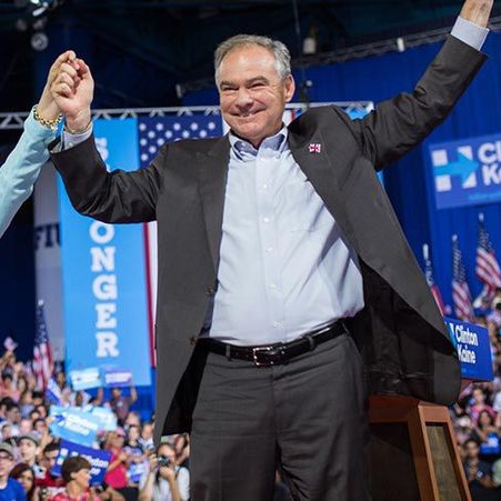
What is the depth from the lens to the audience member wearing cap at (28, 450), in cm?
715.2
